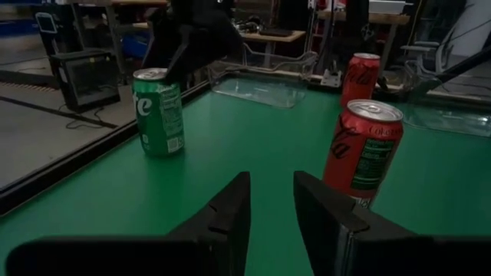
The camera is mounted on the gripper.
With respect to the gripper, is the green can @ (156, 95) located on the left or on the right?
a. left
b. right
a. left
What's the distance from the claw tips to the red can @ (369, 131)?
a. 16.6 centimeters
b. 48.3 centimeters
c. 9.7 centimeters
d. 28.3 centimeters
a. 16.6 centimeters
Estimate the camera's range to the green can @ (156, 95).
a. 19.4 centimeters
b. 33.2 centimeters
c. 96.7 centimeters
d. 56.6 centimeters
b. 33.2 centimeters
